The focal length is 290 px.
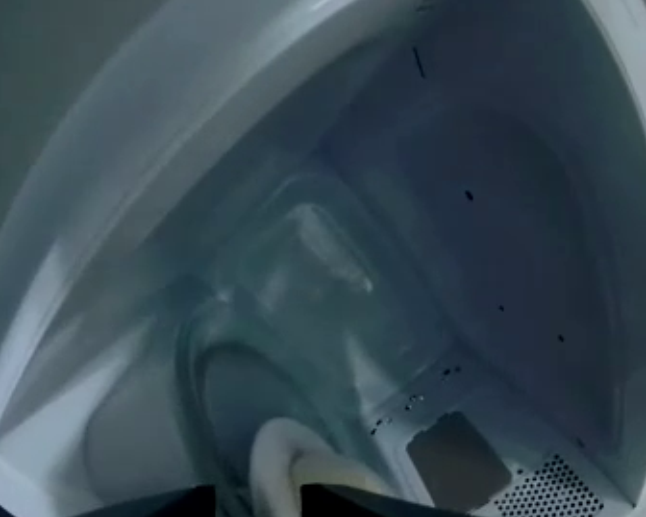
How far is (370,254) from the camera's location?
32.2 centimetres

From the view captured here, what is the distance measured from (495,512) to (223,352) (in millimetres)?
251

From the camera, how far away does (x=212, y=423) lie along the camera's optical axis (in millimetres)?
126

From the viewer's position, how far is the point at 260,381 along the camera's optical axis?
207 millimetres

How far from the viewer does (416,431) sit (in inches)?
11.09

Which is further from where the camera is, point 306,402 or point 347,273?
point 347,273

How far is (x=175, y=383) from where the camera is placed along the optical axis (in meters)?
0.127

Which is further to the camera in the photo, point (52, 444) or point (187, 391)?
point (187, 391)

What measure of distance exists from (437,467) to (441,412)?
0.067 metres

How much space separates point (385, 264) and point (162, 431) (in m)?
0.274

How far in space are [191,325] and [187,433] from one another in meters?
0.090

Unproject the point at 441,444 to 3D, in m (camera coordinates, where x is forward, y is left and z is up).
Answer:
(0.249, -0.127, -0.176)

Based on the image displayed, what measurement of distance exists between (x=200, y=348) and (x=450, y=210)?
203 millimetres

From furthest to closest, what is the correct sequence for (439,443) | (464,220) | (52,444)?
(439,443) > (464,220) > (52,444)

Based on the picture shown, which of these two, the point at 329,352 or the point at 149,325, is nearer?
the point at 149,325

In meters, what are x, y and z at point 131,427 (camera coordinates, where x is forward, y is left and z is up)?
(0.083, 0.074, -0.063)

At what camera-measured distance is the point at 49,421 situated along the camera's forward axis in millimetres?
55

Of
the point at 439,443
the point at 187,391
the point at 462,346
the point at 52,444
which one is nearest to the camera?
the point at 52,444

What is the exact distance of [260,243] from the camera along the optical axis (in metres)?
0.304

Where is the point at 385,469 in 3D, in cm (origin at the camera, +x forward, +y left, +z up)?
(25.3, -7.6, -21.3)

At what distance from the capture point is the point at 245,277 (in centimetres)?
30.5

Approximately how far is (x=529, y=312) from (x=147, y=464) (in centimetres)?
26.8

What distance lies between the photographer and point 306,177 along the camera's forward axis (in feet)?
0.963
